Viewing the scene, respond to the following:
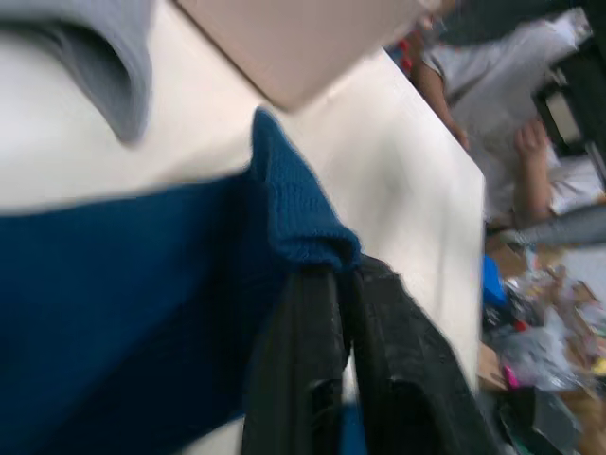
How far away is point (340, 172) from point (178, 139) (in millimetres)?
112

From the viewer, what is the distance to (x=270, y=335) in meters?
0.06

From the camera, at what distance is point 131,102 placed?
14.8 centimetres

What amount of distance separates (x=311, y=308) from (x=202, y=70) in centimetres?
18.1

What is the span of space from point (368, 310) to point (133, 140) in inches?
4.99

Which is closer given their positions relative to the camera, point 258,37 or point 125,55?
point 125,55

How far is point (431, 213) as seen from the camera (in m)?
0.31

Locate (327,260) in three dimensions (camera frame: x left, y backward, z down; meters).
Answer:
(-0.005, -0.077, 0.007)

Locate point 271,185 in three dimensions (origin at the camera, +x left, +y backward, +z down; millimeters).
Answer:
(8, -95, -11)

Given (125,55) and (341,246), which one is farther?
(125,55)

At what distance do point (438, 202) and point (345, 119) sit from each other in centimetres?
11.5

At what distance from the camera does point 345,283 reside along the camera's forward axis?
0.259 feet

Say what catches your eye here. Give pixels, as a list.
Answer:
- royal blue sock (142, 285)

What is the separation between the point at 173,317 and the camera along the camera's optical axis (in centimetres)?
11.6

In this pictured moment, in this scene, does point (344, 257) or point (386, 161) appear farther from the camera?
point (386, 161)

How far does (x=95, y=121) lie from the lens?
145mm

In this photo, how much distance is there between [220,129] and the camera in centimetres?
19.1

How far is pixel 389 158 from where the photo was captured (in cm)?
30.9
